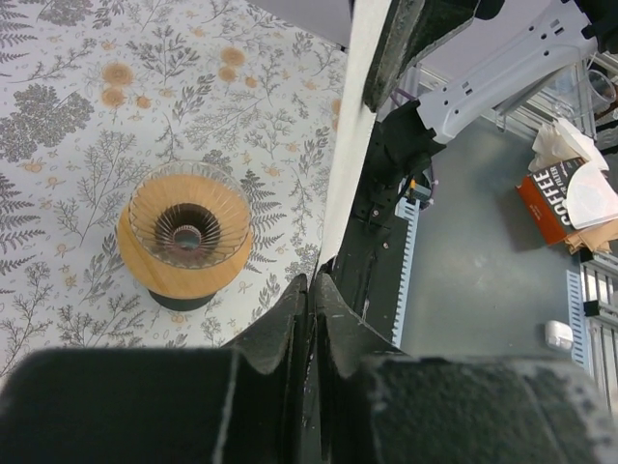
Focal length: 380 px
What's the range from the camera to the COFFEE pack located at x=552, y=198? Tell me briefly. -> It's 68.7 cm away.
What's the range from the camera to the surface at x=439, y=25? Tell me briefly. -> It's 13.7 cm away.
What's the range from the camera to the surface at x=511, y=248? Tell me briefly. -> It's 69.5 cm away.
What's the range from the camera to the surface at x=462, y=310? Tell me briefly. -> It's 60.7 cm away.
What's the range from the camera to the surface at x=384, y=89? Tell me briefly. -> It's 10.6 cm away.
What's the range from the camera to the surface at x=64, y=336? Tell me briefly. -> It's 40.9 cm away.
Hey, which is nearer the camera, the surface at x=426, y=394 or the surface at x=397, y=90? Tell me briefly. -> The surface at x=426, y=394 is nearer.
